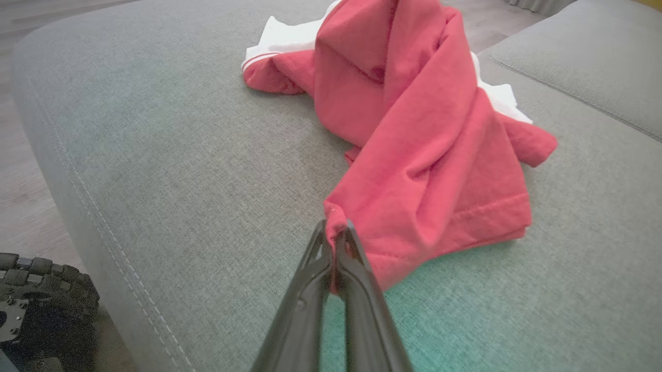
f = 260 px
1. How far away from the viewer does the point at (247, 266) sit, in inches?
Measured from the camera, the point at (247, 266) is 5.3 inches away.
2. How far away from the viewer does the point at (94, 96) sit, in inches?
Measured from the camera, the point at (94, 96) is 8.2 inches away.
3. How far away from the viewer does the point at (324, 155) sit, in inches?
Measured from the camera, the point at (324, 155) is 7.0 inches away.
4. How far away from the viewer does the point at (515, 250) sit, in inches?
Measured from the camera, the point at (515, 250) is 5.7 inches away.
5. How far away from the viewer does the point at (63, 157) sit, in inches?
Measured from the camera, the point at (63, 157) is 6.9 inches away.
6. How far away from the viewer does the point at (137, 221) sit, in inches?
Measured from the camera, the point at (137, 221) is 5.8 inches away.
